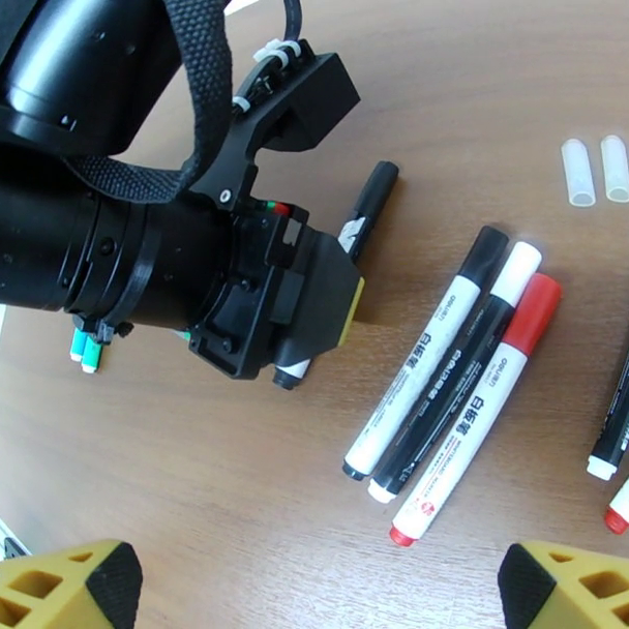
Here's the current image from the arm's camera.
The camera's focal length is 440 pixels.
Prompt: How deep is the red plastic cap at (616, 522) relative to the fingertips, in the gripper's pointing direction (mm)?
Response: 37 millimetres along the approach axis.

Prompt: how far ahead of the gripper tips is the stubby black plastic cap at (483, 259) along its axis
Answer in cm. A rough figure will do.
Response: Around 14 centimetres forward.

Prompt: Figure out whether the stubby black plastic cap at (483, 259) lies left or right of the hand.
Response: Right, as far as I can tell.

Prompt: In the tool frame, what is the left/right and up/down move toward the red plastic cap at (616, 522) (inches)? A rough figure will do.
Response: It's 5 inches right and 2 inches down.

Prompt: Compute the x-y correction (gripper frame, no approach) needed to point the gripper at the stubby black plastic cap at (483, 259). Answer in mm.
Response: You'd move 73 millimetres right and 31 millimetres up.

